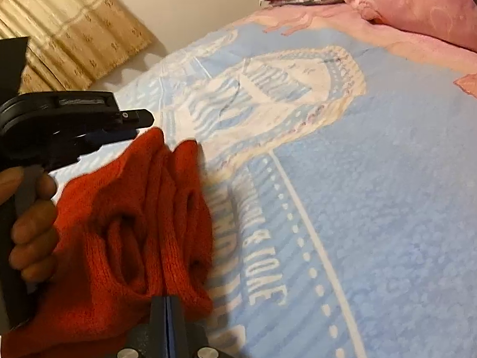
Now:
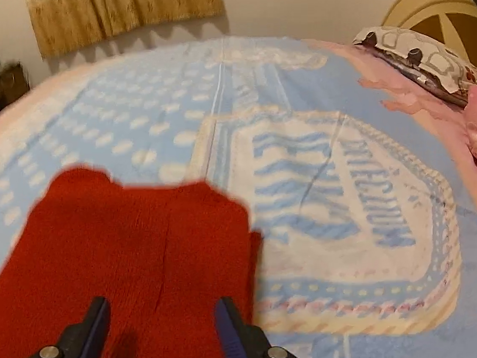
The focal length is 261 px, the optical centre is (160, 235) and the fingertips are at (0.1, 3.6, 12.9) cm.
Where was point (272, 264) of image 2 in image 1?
[209, 151]
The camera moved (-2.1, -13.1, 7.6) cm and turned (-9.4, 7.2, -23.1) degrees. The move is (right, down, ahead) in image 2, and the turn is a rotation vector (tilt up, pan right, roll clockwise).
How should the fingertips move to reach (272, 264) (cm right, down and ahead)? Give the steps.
Same point in image 1: (209, 151)
Lens distortion: small
With the camera's turn undone = (209, 151) rotated by (9.4, -7.2, 23.1) degrees = (217, 126)
Parallax in y = 126 − 264 = -138 px
Pixels from centre = 126 − 235 = -109 px
Depth = (focal length × move down − pixels from centre × move ahead) ÷ parallax = (261 × (-13.1) − (-109) × 7.6) ÷ (-138) = (-3419.1 − (-828.4)) ÷ (-138) = -2590.7 ÷ (-138) = 18.8 cm
Right of the camera ≈ 8.6 cm
Down from the camera ≈ 2.2 cm
Offset = (right, down, depth) − fingertips = (8.6, 2.2, 18.8) − (0.1, 3.6, 12.9) = (8.5, -1.4, 5.9) cm
Between the fingers? no
